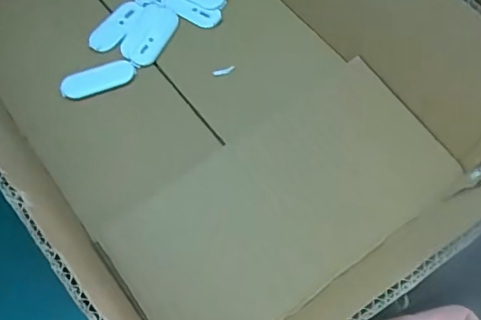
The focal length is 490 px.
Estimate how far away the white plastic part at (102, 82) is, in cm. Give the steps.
Opposite edges: (60, 91), (136, 68)
True span ~ 5.3 cm
Span in pixels = sqrt((136 - 60)**2 + (91 - 68)**2) = 79 px
Distance = focal length * true span / span in pixels = 490 * 5.3 / 79 = 32.9 cm
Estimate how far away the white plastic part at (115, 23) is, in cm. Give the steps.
Opposite edges: (93, 49), (139, 3)
True span ~ 4.7 cm
Span in pixels = sqrt((139 - 93)**2 + (49 - 3)**2) = 65 px
Distance = focal length * true span / span in pixels = 490 * 4.7 / 65 = 35.4 cm
